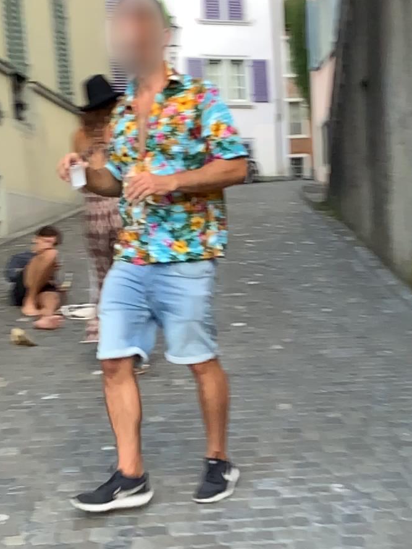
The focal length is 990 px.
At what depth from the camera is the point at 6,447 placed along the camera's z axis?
428 cm

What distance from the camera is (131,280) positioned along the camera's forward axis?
3.55 metres

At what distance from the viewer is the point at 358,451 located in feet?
13.5

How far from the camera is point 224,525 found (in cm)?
339

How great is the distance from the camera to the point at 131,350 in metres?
3.52
